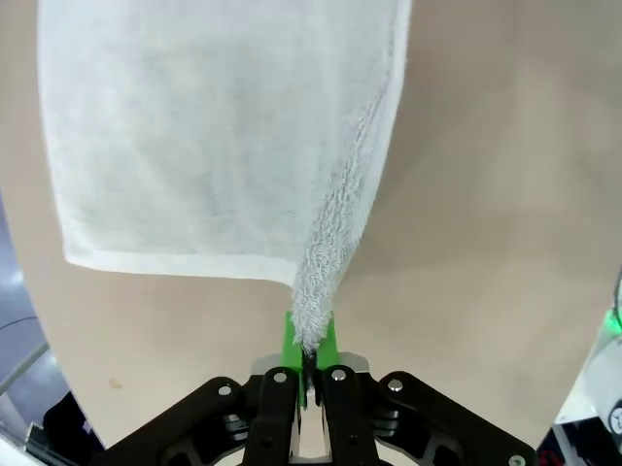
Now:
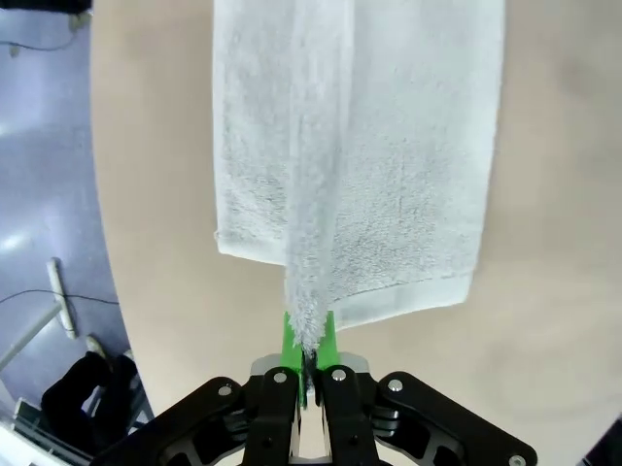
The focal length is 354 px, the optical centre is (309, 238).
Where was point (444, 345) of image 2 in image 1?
[251, 341]
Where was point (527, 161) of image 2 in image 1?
[268, 155]
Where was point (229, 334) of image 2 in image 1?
[96, 328]
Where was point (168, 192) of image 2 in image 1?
[40, 219]
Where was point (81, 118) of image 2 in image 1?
hidden
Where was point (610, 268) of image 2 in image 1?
[432, 258]
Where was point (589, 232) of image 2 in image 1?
[377, 218]
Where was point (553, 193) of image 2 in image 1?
[309, 182]
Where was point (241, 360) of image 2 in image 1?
[110, 351]
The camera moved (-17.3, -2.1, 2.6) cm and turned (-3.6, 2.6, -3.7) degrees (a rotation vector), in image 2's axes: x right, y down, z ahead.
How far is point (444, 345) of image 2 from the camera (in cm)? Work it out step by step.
Same point in image 1: (251, 341)
Lens distortion: too large to triangulate
Depth ≈ 25.9 cm
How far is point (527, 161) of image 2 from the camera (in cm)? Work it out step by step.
Same point in image 1: (268, 155)
Lens distortion: too large to triangulate
Depth ≈ 19.4 cm
